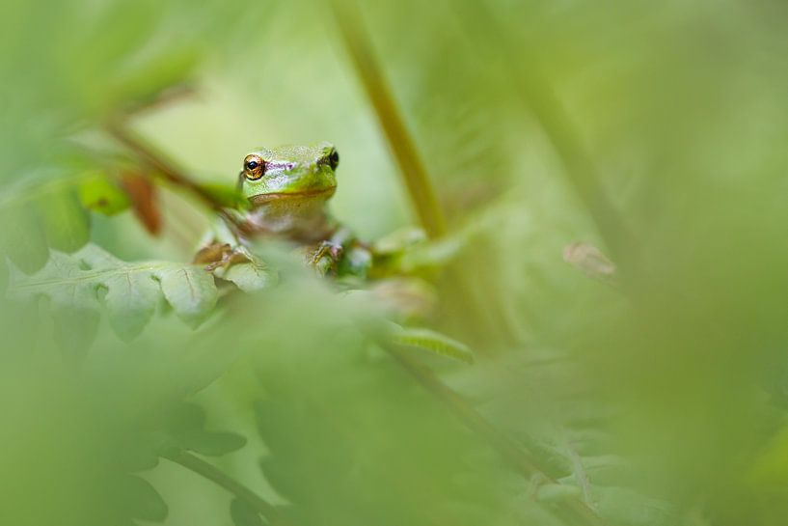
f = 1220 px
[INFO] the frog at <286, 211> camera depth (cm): 17
